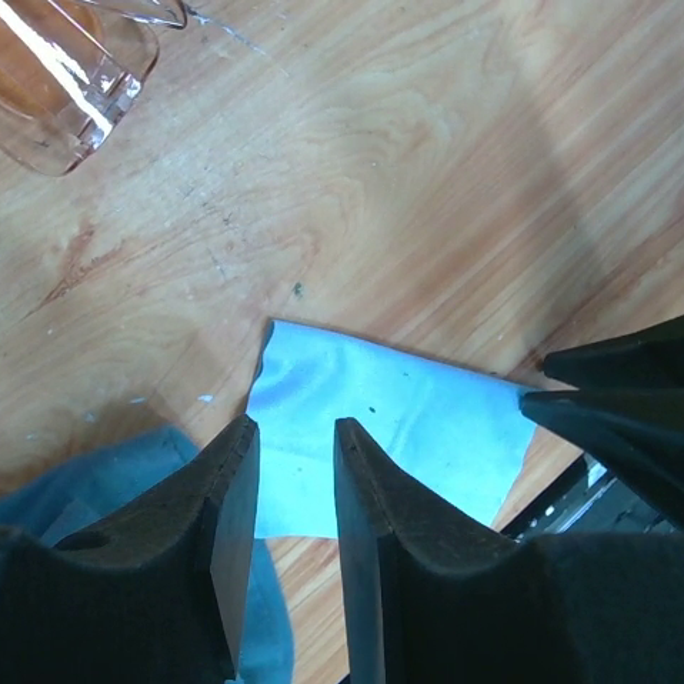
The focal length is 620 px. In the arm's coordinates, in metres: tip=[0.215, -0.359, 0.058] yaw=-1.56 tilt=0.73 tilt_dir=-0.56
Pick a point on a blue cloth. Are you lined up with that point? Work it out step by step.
Blue cloth: pixel (104, 477)
Spot straight below the gripper: (227, 368)
Error right in the image ≈ -0.041 m
Error up in the image ≈ -0.021 m
Image right, in the arm's axes = (cos(yaw), sin(yaw)) = (cos(-1.56), sin(-1.56)) = (0.011, -1.000)
Image up, in the arm's axes = (-sin(yaw), cos(yaw)) = (1.000, 0.011)
Move = error right * image right + error up * image up = -0.041 * (0.011, -1.000) + (-0.021) * (1.000, 0.011) = (-0.021, 0.041) m
Goal = tip + move = (0.215, -0.359) + (-0.021, 0.041) = (0.194, -0.318) m
Distance to move = sqrt((-0.021)^2 + 0.041^2) = 0.046 m
Lined up (within 0.02 m)? 0.046 >= 0.02, so no
